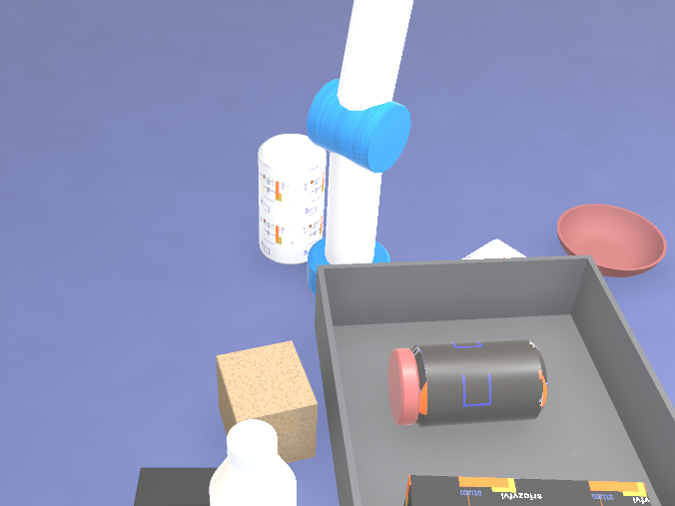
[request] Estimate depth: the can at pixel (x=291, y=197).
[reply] 828 millimeters
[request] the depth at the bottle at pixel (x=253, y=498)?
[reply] 517 millimeters
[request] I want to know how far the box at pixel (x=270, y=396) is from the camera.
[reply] 658 millimeters
